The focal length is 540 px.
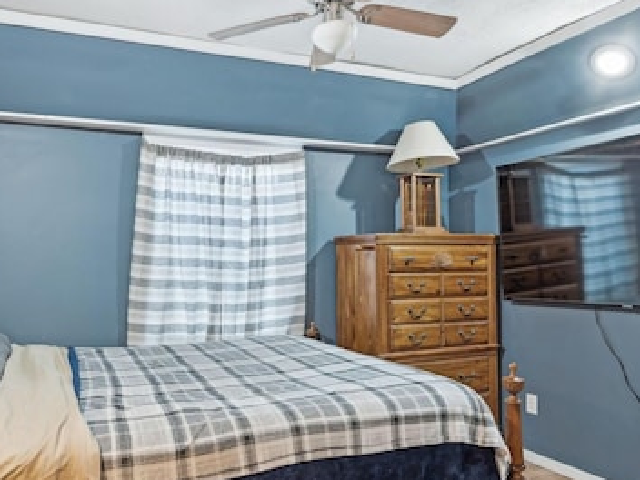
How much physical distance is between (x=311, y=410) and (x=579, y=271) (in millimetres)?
2080

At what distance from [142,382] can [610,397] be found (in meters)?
2.49

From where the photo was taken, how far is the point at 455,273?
11.5 feet

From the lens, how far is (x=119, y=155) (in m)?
3.12

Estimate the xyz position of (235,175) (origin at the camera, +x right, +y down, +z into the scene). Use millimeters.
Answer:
(-555, -408, 3417)

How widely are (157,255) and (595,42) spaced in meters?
2.73

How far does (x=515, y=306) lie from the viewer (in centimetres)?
363

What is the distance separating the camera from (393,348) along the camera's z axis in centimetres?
324

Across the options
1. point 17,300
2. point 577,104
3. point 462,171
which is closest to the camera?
point 17,300

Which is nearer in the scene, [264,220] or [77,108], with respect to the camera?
[77,108]

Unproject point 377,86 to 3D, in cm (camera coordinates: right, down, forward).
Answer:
(37, -107, 395)

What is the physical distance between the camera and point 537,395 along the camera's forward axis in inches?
137

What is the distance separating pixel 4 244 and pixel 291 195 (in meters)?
1.77

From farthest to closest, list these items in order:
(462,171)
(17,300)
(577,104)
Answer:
(462,171) → (577,104) → (17,300)

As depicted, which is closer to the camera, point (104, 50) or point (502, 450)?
point (502, 450)

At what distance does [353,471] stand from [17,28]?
282 centimetres

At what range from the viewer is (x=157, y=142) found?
3140 millimetres

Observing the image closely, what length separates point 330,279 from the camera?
3788mm

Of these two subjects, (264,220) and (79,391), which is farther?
(264,220)

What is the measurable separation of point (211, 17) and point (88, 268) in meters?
1.59

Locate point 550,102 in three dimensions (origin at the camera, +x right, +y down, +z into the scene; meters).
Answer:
(1.35, -0.81, 3.51)

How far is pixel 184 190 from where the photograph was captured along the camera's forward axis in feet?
10.6

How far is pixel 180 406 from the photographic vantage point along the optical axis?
171 cm
